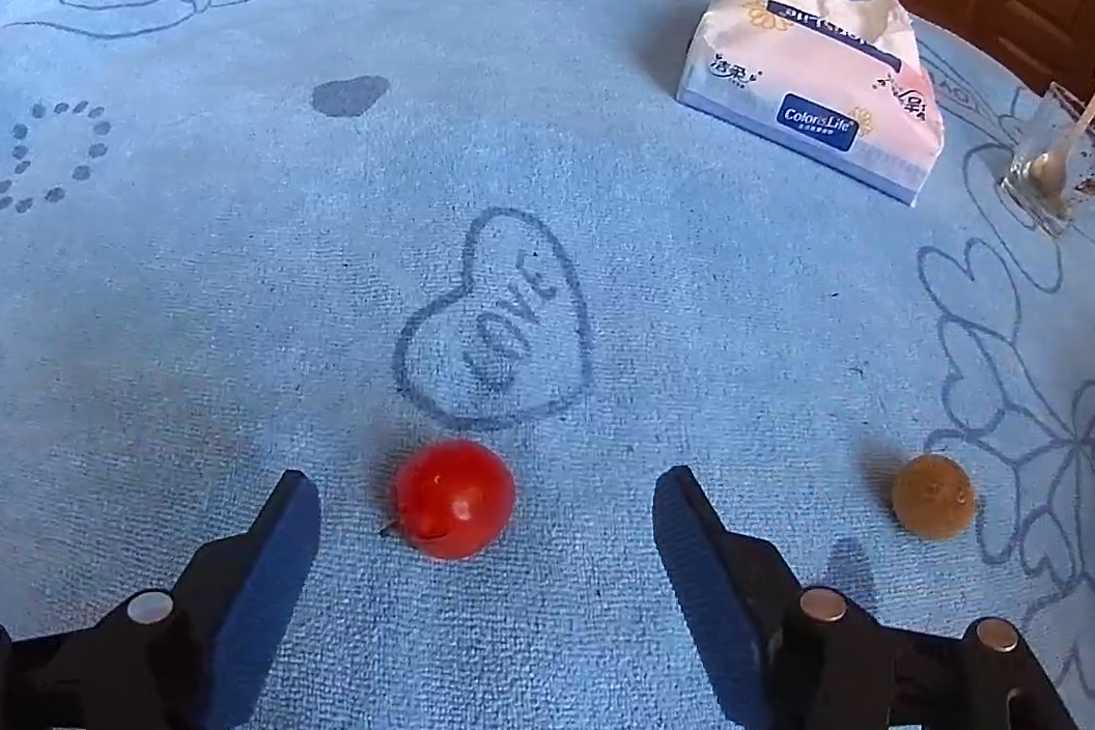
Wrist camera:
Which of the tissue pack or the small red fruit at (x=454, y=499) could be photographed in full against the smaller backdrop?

the small red fruit

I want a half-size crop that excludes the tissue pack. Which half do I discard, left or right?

right

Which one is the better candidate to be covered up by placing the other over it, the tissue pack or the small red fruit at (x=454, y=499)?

the small red fruit

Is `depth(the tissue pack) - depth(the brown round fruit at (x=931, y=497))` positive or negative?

positive

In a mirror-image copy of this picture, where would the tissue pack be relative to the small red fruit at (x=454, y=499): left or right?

left

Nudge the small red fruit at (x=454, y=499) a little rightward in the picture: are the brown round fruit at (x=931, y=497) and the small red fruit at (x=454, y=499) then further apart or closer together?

closer together

